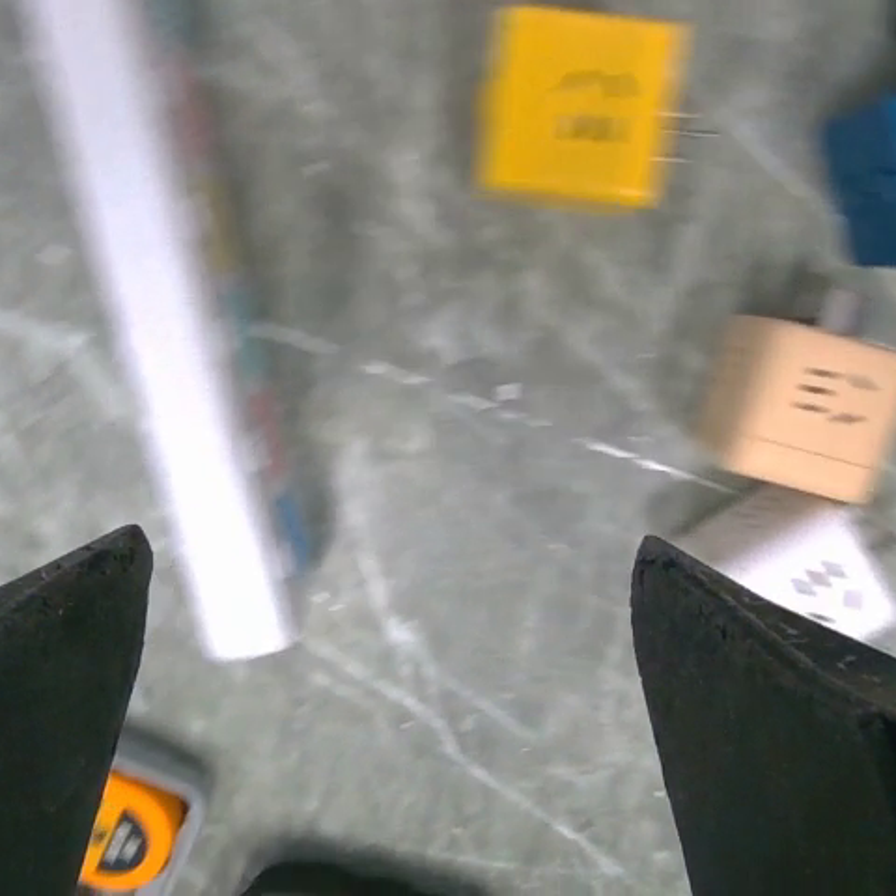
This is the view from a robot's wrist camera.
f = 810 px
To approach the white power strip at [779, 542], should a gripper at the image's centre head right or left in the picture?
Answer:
right
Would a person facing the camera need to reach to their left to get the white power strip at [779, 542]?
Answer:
yes
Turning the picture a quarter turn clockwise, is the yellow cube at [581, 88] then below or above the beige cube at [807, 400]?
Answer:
above
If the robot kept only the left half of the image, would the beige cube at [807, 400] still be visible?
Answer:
no
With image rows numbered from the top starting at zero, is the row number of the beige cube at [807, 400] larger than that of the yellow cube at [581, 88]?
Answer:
yes
